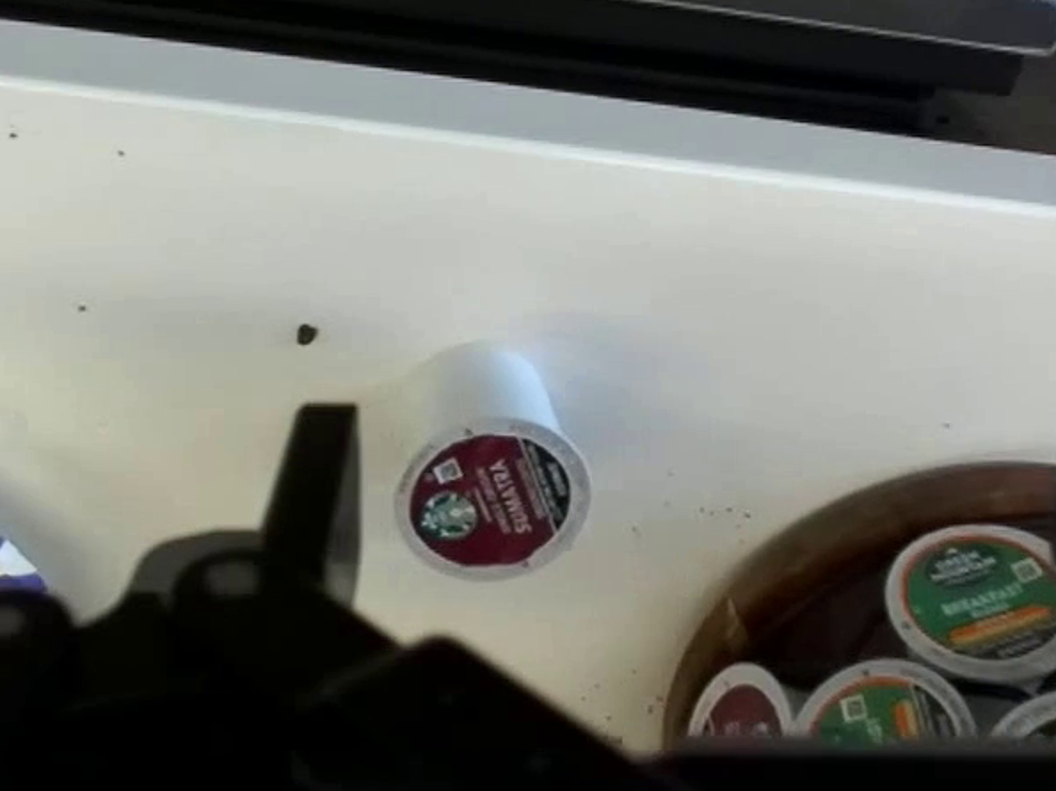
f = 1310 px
Judging by the image, how wide do you think the coffee pod near (495, 495) is (millimetres)? Answer: 45
